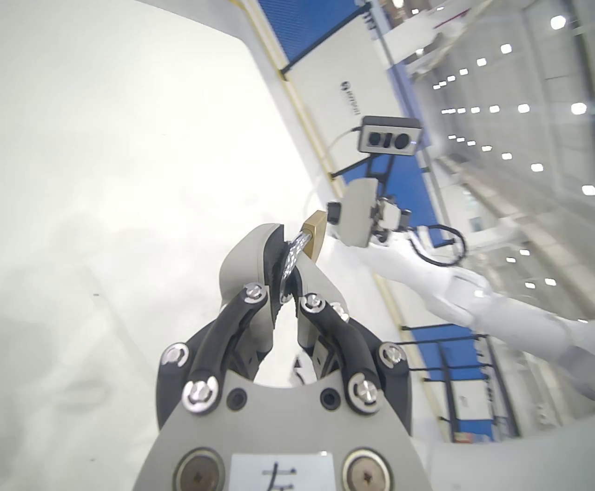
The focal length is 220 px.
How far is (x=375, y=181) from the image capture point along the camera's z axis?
0.175m

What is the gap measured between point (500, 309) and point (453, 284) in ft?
0.320

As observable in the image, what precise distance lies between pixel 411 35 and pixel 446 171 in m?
2.640

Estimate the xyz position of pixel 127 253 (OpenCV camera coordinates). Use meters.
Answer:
(-0.154, 0.007, 0.207)

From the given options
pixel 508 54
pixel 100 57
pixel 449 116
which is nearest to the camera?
pixel 100 57

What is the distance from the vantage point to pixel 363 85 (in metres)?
2.279

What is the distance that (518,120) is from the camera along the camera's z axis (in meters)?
3.514

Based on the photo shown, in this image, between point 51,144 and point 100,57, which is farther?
point 100,57

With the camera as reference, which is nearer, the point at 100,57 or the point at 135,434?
the point at 135,434

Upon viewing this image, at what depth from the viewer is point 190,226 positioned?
274 millimetres

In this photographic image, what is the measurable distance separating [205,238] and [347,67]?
2789mm

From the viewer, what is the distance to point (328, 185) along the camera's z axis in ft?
9.574

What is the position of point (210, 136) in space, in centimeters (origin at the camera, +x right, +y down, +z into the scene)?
(-12.3, -17.2, 34.4)

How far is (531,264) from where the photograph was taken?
4014 mm

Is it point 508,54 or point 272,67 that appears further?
point 508,54

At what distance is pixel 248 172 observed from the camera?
40.5 centimetres

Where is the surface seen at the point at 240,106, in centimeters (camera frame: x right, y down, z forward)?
(-9.8, -27.9, 43.8)

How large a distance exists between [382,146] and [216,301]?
27.1 centimetres

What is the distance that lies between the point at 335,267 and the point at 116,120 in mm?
2196

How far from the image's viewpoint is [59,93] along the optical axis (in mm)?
184

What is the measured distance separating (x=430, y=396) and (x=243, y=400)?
15.769ft

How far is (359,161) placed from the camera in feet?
8.934

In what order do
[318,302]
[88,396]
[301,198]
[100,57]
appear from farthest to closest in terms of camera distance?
[301,198]
[100,57]
[88,396]
[318,302]
